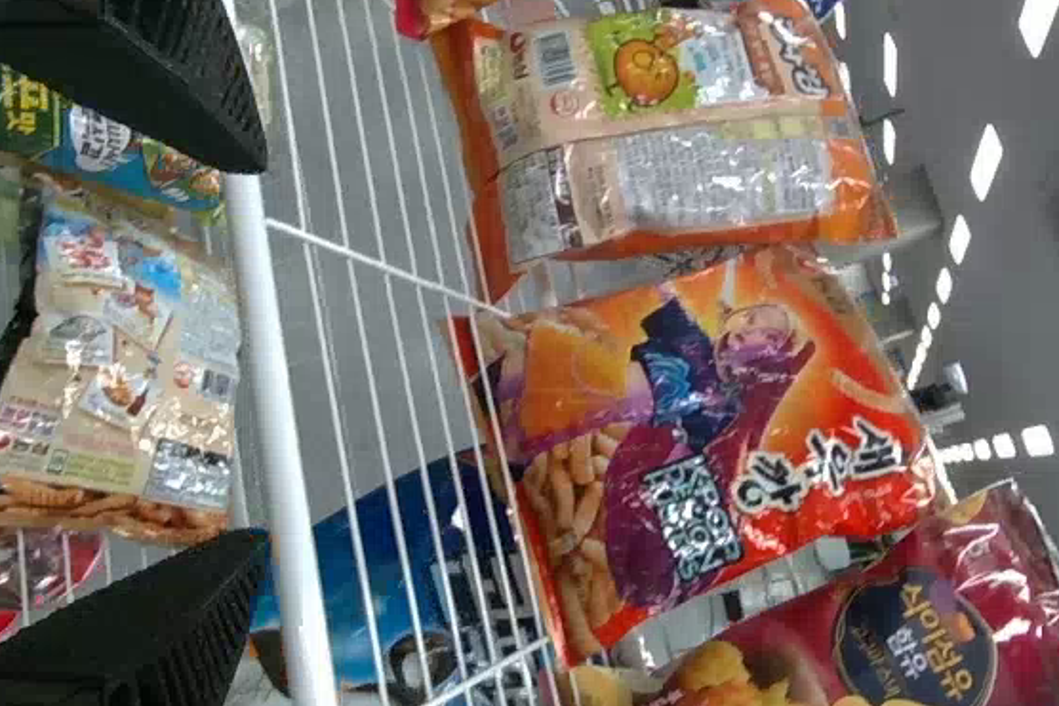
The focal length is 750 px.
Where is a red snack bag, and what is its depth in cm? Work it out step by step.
Location: (713, 419)
Opposite edges: (517, 490), (887, 365)
Apparent size = sqrt((887 - 517)**2 + (490 - 365)**2) = 391 px
Physical size ~ 19.7 cm
Depth = focal length * physical size / apparent size = 750 * 19.7 / 391 = 37.8 cm
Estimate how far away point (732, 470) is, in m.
0.345
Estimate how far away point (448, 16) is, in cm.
39.6
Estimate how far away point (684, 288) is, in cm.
37.9
